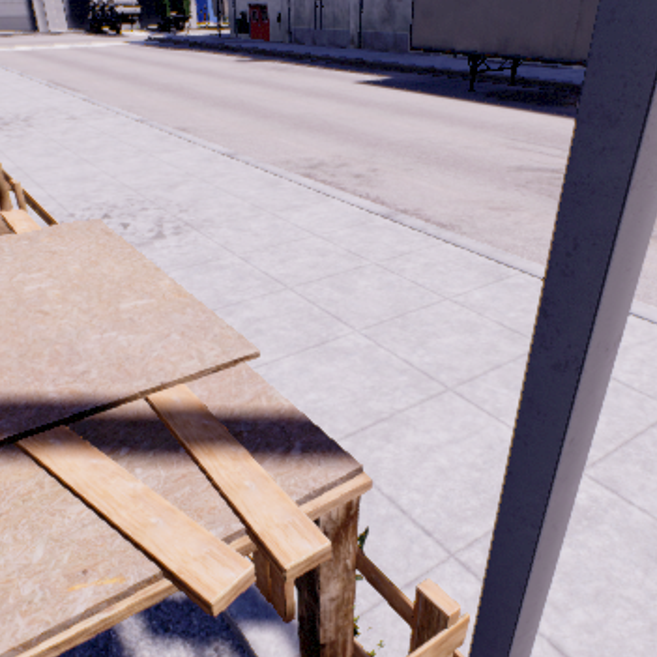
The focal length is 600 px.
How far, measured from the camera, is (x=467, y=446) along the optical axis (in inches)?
173

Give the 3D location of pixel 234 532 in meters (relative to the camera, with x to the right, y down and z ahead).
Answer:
(-0.25, 0.55, 1.59)

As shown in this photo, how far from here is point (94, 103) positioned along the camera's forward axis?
1891cm

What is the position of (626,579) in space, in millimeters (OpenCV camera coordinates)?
(1676, 1422, 3367)

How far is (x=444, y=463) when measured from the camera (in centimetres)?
422

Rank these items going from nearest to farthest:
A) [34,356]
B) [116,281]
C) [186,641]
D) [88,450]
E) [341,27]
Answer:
1. [88,450]
2. [34,356]
3. [116,281]
4. [186,641]
5. [341,27]

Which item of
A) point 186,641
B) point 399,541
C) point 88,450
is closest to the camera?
point 88,450

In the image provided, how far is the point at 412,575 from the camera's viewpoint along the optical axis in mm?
3375

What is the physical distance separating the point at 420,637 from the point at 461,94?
22.8 metres

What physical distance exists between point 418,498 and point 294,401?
1.40 metres

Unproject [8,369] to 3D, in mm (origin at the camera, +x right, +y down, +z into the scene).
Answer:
(-1190, 157, 2189)

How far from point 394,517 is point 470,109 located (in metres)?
17.9

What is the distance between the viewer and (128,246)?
332 centimetres

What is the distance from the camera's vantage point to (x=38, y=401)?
2.01m

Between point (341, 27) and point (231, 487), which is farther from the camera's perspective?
point (341, 27)

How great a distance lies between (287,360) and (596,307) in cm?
400

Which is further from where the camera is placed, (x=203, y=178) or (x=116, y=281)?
(x=203, y=178)

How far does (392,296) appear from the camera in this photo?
662 cm

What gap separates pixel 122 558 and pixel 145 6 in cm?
7922

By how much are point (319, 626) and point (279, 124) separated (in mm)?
16671

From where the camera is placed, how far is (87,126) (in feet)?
51.4

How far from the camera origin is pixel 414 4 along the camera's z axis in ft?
79.0

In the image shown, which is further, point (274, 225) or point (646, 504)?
point (274, 225)
